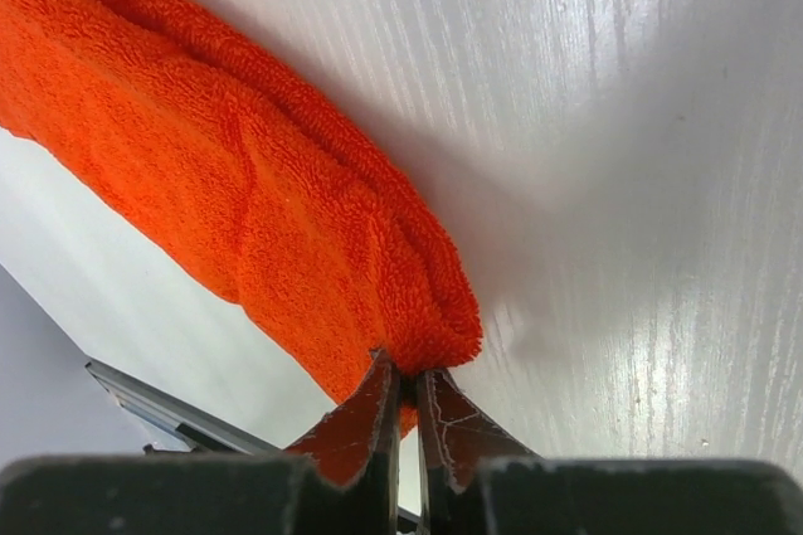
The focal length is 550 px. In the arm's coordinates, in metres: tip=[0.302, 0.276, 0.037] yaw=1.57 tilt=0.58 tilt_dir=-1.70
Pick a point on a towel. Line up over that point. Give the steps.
Towel: pixel (207, 142)
Where the gripper would land: (463, 289)
Error right in the picture ≈ -0.077 m
Error up in the picture ≈ 0.036 m
Picture right, in the arm's axes = (cos(yaw), sin(yaw)) = (cos(1.57), sin(1.57)) = (0.001, 1.000)
Picture up, in the arm's axes = (-sin(yaw), cos(yaw)) = (-1.000, 0.001)
Move = error right * picture right + error up * picture up = -0.077 * (0.001, 1.000) + 0.036 * (-1.000, 0.001) = (-0.036, -0.077) m
Target = tip + move = (0.302, 0.276) + (-0.036, -0.077) = (0.266, 0.199) m
Distance to move = sqrt((-0.036)^2 + (-0.077)^2) = 0.085 m
Lined up to begin with (within 0.02 m)? 0.085 >= 0.02, so no
